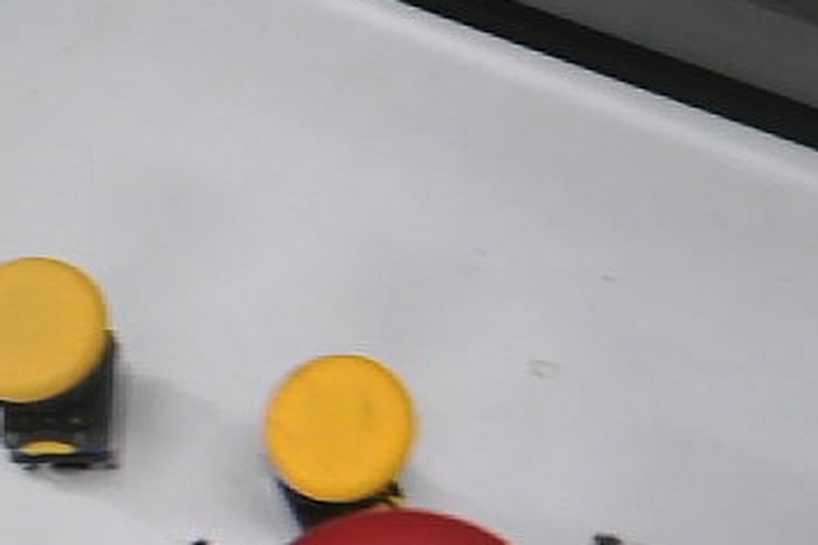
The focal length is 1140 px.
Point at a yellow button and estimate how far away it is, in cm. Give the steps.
Location: (31, 316)
Edges: (30, 258), (30, 401)
Span in pixels = 401 - 258 = 143 px
Physical span ≈ 3.7 cm
Depth = focal length × physical span / span in pixels = 1140 × 3.7 / 143 = 29.5 cm
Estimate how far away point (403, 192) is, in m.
0.394
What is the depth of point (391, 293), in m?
0.379
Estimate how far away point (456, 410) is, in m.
0.365
